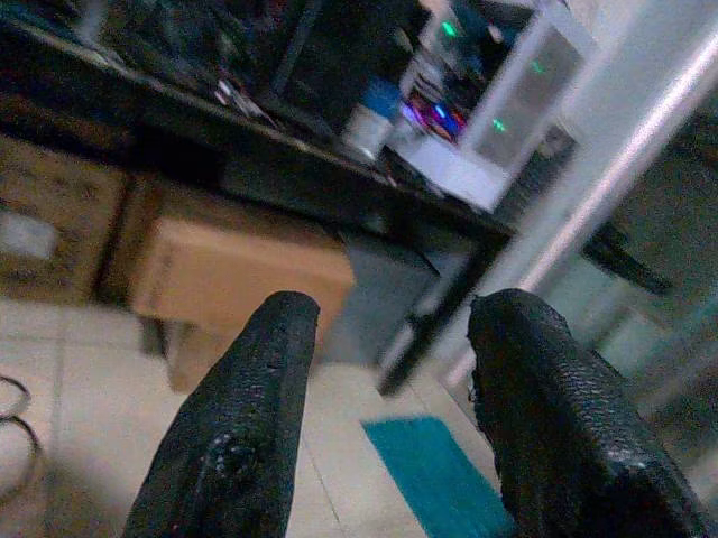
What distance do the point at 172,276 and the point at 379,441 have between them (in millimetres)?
697

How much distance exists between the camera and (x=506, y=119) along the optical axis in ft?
3.133

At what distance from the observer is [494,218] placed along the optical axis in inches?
46.08

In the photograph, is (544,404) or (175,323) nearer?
(544,404)

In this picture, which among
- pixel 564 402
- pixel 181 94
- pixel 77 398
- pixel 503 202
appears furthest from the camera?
pixel 503 202

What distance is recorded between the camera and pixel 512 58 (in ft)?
2.938

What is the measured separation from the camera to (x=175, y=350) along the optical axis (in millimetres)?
996

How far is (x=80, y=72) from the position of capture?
0.600 metres

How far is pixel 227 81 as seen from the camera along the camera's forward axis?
0.785 meters

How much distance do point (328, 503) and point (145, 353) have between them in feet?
1.793

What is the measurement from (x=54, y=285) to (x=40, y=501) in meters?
0.476

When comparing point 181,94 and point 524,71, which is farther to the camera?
point 524,71

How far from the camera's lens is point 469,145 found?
95.8 centimetres

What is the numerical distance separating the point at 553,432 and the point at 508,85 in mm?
976

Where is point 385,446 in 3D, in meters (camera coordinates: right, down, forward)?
(0.074, 0.480, 1.195)

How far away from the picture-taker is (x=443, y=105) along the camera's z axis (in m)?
1.004

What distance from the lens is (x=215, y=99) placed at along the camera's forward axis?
71.0 cm

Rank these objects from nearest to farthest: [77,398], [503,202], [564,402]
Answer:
[564,402], [77,398], [503,202]

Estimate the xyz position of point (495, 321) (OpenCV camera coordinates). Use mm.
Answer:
(27, 11, 89)

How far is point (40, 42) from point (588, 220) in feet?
4.272

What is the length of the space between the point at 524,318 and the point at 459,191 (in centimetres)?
95.9

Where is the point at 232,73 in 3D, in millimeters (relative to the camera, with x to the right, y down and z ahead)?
(-218, -335, 790)
